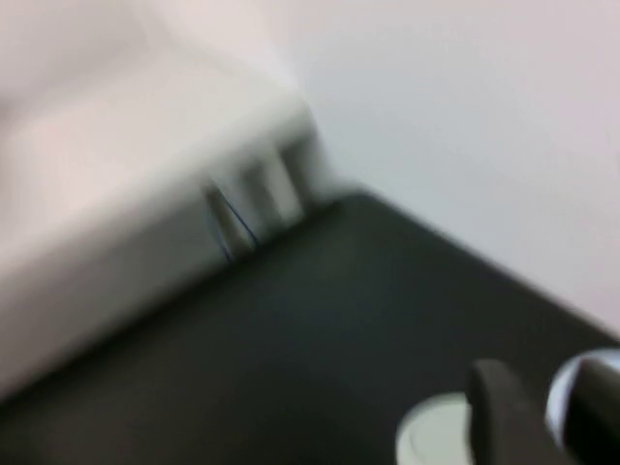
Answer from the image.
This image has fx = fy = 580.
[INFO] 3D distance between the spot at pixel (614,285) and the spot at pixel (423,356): 15.4 cm
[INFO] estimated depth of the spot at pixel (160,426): 51.5 cm
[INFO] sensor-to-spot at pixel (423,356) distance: 48.6 cm
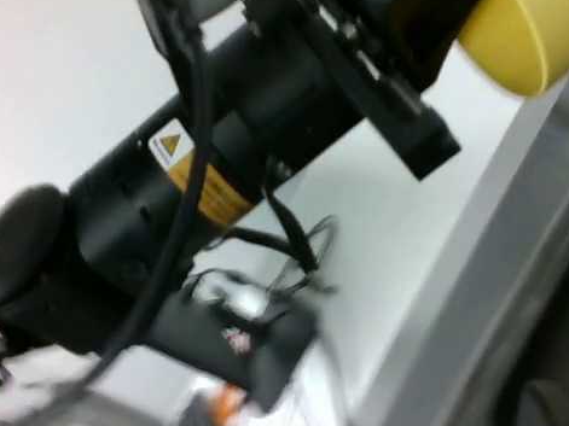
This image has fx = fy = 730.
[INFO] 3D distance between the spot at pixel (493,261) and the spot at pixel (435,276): 6.1 cm
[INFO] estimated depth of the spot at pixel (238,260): 135.5 cm
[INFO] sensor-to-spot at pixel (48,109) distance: 127.7 cm
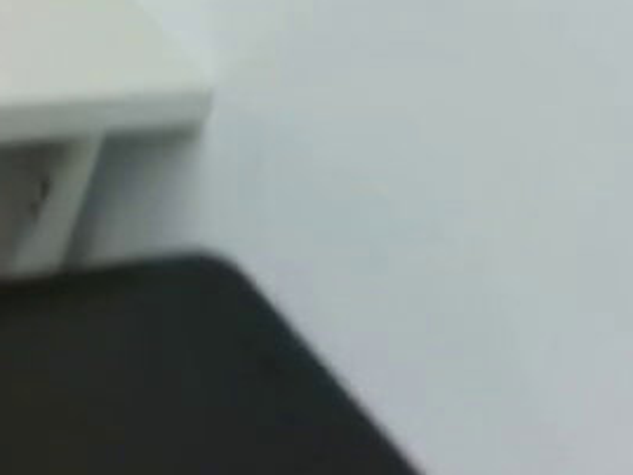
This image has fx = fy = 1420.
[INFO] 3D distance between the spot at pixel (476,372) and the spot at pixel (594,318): 10.0 cm
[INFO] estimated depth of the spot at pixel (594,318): 80.5 cm
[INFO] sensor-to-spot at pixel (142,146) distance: 113.0 cm
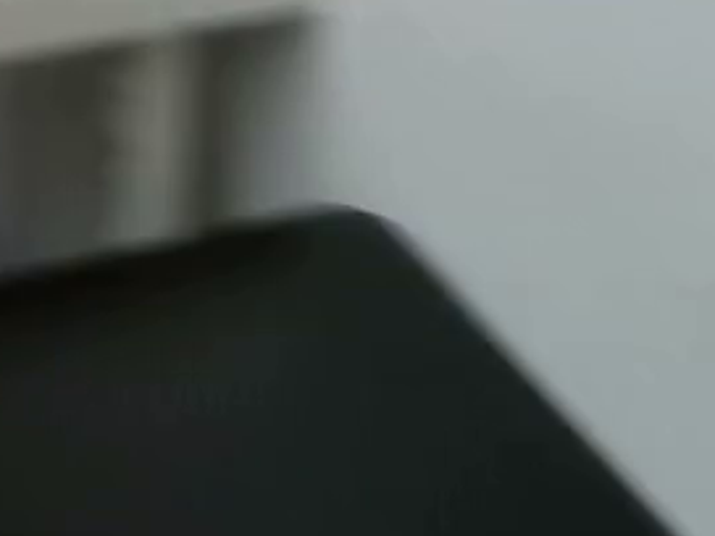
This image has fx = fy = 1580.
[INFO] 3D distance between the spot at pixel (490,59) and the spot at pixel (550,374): 12.8 cm
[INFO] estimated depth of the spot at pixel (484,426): 61.4 cm
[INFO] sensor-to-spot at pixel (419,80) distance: 69.9 cm
